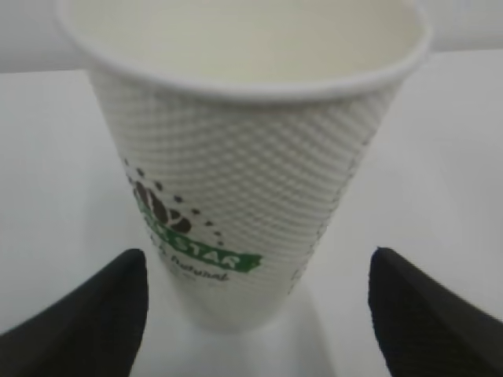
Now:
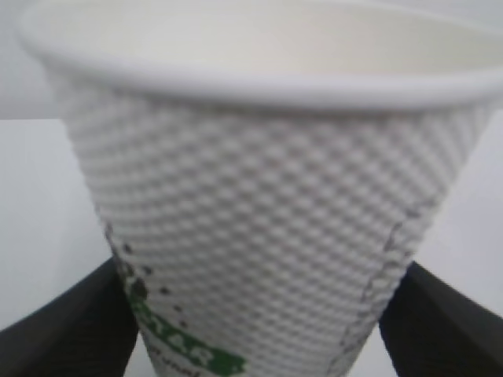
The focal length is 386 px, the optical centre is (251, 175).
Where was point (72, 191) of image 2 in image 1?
[103, 134]
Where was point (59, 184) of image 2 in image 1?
[92, 129]
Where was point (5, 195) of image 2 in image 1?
[50, 139]
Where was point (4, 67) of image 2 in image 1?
[32, 34]
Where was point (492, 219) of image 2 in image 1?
[454, 146]
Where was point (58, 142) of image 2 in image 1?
[86, 97]
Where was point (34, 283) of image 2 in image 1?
[85, 200]
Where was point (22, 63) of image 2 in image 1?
[47, 30]
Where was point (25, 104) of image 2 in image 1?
[51, 66]
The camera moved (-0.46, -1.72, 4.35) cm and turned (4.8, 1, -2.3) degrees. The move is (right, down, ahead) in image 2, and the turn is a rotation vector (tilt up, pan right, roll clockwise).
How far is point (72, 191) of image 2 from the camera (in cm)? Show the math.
Match in image 1: (103, 134)
Lens distortion: small
With the camera's turn undone = (103, 134) rotated by (-4.8, -1, 2.3) degrees = (97, 160)
Parallax in y = 160 - 191 = -31 px
Pixels from centre = 160 - 175 = -15 px
Depth = (focal length * move down - pixels from centre * move ahead) / parallax = (386 * (-1.72) - (-15) * 4.35) / (-31) = (-663.92 - (-65.25)) / (-31) = -598.67 / (-31) = 19.3 cm
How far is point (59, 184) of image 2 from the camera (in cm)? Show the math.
Match in image 1: (92, 129)
Lens distortion: small
With the camera's turn undone = (92, 129) rotated by (-4.8, -1, 2.3) degrees = (87, 155)
Parallax in y = 155 - 184 = -29 px
Pixels from centre = 155 - 175 = -20 px
Depth = (focal length * move down - pixels from centre * move ahead) / parallax = (386 * (-1.72) - (-20) * 4.35) / (-29) = (-663.92 - (-87)) / (-29) = -576.92 / (-29) = 19.9 cm
